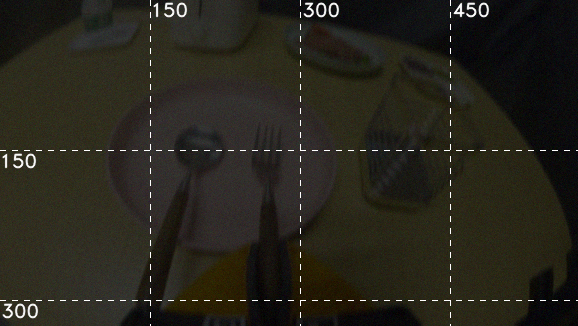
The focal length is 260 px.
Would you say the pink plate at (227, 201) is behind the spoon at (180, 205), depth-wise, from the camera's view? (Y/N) Y
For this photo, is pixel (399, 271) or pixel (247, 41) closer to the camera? pixel (399, 271)
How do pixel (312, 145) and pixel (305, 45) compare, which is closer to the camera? pixel (312, 145)
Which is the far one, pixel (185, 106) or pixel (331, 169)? pixel (185, 106)
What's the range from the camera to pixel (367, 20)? approximately 68 cm
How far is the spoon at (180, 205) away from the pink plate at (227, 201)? approximately 5 cm
